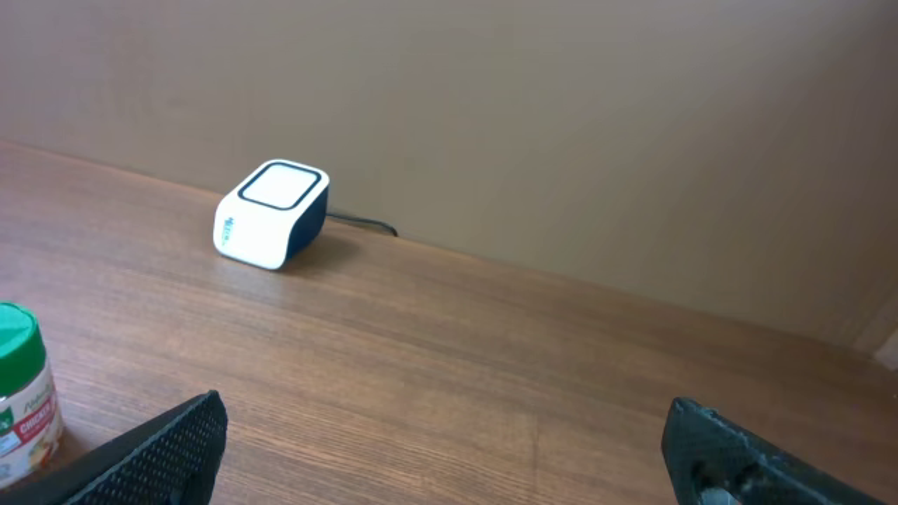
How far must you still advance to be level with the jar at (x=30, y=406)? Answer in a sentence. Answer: For the fingertips to be even with the jar at (x=30, y=406), the arm must advance 11.1cm.
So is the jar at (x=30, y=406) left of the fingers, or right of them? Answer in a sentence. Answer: To reach the jar at (x=30, y=406), the hand has to go left.
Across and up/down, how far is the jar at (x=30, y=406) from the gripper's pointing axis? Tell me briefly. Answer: Move the gripper 22.2cm to the left and 10.4cm down.
